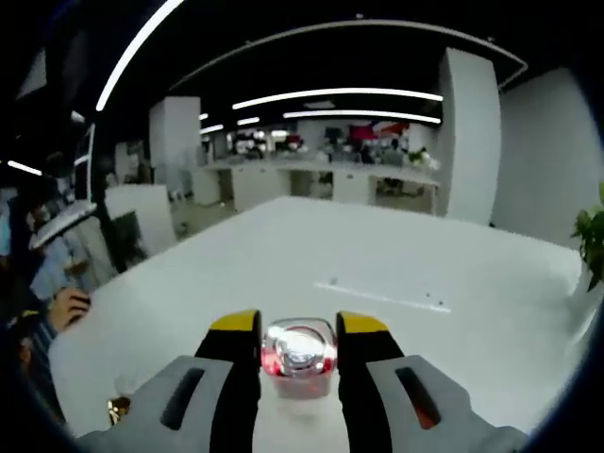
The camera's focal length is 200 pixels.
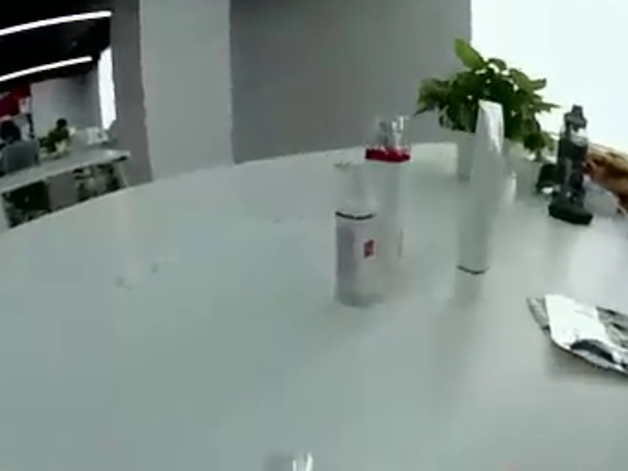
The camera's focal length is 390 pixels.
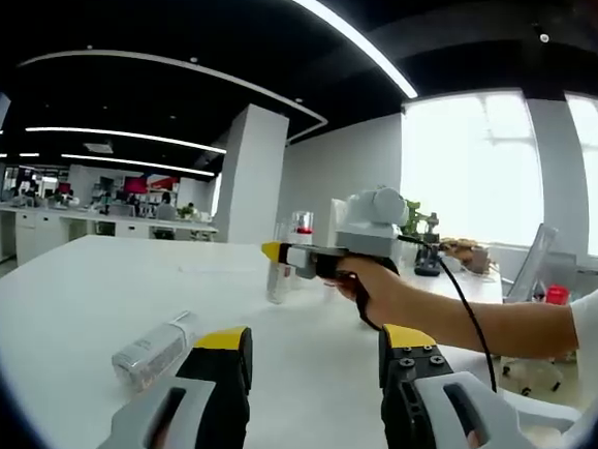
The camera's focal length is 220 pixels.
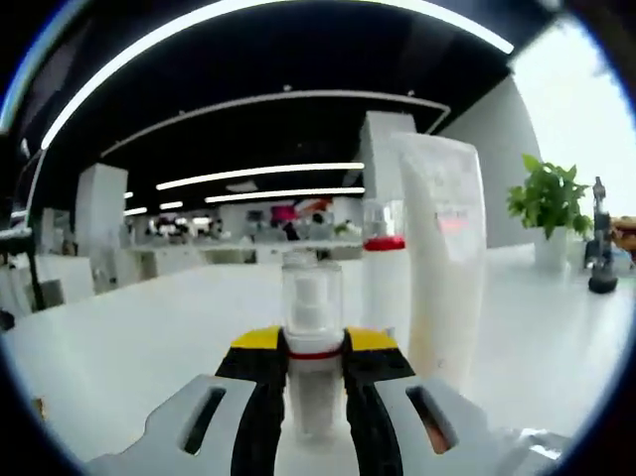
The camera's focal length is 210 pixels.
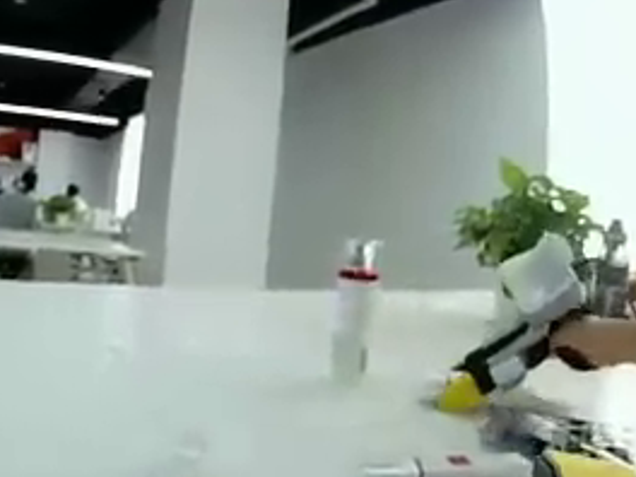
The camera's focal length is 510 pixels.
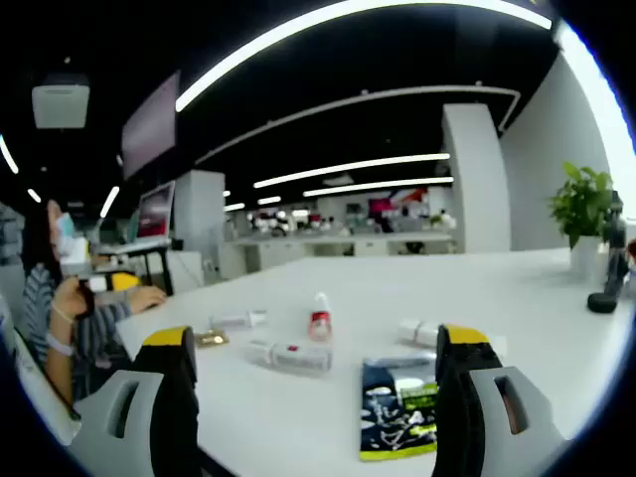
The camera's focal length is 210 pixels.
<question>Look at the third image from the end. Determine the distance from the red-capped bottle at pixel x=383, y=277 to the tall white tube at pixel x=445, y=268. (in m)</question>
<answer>0.10 meters.</answer>
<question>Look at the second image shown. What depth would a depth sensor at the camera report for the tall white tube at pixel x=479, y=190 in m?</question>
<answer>0.32 meters.</answer>
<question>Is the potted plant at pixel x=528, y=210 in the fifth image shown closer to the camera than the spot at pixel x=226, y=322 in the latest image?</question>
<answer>No.</answer>
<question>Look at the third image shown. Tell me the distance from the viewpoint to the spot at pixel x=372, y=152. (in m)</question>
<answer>2.71 meters.</answer>
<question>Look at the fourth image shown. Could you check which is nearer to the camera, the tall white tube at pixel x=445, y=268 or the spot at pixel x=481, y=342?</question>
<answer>The tall white tube at pixel x=445, y=268.</answer>
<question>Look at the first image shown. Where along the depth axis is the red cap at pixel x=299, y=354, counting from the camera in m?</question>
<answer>0.08 meters.</answer>
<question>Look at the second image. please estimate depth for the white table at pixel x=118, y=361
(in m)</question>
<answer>0.27 meters.</answer>
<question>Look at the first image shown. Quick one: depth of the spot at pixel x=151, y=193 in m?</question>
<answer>1.51 meters.</answer>
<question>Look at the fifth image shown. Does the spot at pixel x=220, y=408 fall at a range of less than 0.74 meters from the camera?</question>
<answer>Yes.</answer>
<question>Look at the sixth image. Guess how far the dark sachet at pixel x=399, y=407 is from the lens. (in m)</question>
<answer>0.15 meters.</answer>
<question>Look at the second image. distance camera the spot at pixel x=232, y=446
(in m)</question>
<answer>0.19 meters.</answer>
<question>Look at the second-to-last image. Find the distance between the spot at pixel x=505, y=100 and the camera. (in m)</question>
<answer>2.68 meters.</answer>
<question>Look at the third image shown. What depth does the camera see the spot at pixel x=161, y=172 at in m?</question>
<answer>4.63 meters.</answer>
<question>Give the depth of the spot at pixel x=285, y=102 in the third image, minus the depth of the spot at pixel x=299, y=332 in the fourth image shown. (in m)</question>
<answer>2.70 meters.</answer>
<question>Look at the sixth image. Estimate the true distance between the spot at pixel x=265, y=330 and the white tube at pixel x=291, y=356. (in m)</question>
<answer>0.15 meters.</answer>
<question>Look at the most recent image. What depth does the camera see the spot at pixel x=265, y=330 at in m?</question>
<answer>0.37 meters.</answer>
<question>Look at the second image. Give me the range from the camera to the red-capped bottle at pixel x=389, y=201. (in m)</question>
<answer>0.39 meters.</answer>
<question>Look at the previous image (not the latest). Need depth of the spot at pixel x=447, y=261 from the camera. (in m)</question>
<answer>2.95 meters.</answer>
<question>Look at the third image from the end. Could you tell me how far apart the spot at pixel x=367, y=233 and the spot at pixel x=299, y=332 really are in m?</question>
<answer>0.14 meters.</answer>
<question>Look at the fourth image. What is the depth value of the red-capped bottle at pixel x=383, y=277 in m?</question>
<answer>0.18 meters.</answer>
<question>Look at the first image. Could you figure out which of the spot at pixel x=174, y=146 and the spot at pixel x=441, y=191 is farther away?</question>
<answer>The spot at pixel x=174, y=146.</answer>
